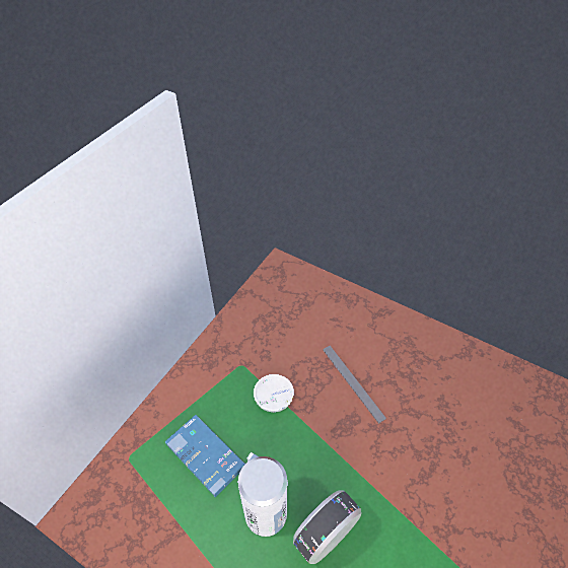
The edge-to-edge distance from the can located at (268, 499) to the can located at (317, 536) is 2 centimetres.
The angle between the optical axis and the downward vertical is 39°.
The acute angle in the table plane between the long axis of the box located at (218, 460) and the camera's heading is 46°.
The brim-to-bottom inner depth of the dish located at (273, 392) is 1 centimetre.
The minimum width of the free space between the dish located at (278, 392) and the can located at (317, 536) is 15 centimetres.
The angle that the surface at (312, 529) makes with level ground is 33°.
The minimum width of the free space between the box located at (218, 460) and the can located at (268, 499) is 4 centimetres.
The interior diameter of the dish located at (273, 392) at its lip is 6 centimetres.
